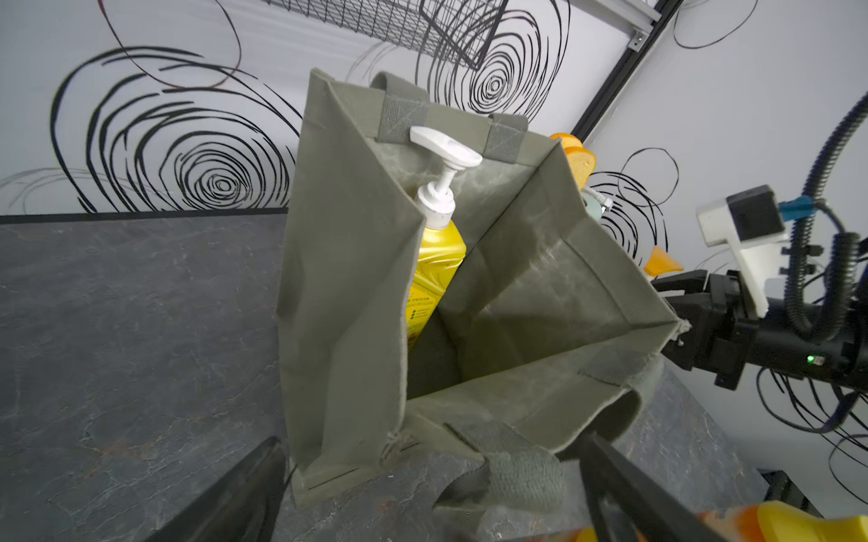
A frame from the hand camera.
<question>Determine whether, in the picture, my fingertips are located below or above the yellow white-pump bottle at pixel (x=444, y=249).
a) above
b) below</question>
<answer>b</answer>
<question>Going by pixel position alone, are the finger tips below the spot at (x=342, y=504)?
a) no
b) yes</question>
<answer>a</answer>
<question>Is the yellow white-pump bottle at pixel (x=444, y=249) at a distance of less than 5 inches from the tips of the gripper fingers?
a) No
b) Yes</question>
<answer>a</answer>
